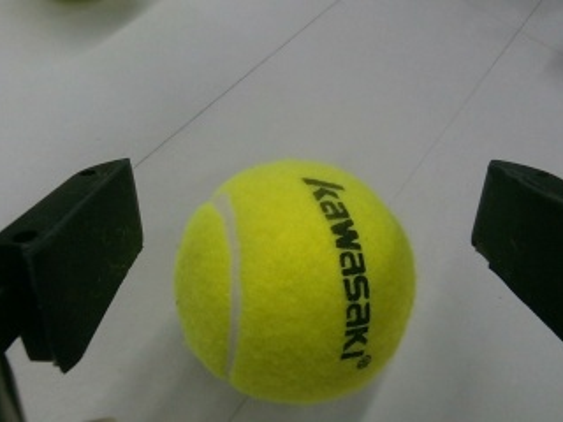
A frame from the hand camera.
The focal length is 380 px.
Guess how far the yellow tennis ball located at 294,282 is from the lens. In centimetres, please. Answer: About 8.1 cm
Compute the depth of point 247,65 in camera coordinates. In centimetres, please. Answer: About 19.0 cm
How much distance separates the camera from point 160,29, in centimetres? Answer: About 19.5 cm
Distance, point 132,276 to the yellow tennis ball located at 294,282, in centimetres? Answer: About 8.2 cm
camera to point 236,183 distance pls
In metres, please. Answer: About 0.097 m
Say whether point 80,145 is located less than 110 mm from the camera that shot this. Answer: No
